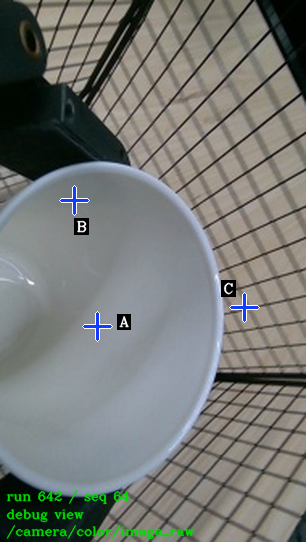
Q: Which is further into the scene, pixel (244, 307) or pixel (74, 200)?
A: pixel (244, 307)
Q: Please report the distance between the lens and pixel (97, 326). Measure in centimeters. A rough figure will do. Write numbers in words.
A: eleven centimetres
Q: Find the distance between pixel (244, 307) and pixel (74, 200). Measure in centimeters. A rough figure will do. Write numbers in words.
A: twenty-three centimetres
